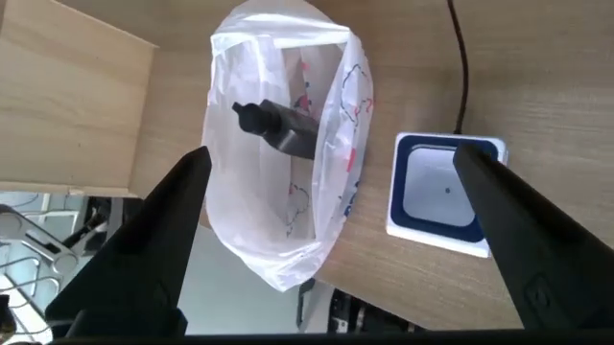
> Identify the one closer to the camera: the spot at pixel (412,312) or the bag at (240,220).
Comparing the spot at pixel (412,312) and the bag at (240,220), the smaller distance from the camera belongs to the spot at pixel (412,312).
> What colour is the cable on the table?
Black
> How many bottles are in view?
One
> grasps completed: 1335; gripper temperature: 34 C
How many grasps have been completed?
1335 grasps have been completed.
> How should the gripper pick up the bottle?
Close gently around the sides of its body and lift it slowly so that it doesn't snag on the plastic around it.
